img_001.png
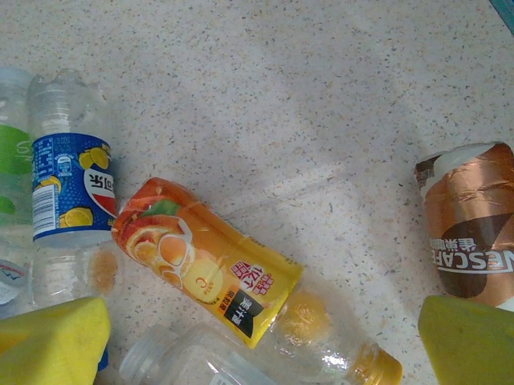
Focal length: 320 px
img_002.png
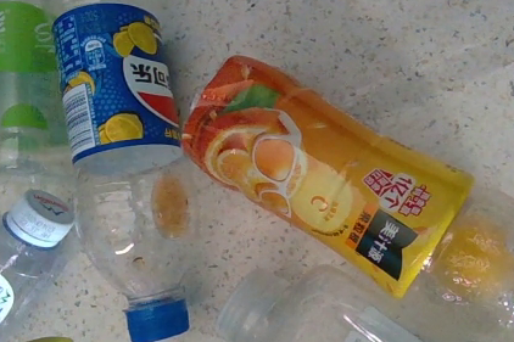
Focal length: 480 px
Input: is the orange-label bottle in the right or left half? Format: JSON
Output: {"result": "right"}
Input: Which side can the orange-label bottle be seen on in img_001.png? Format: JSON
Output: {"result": "left"}
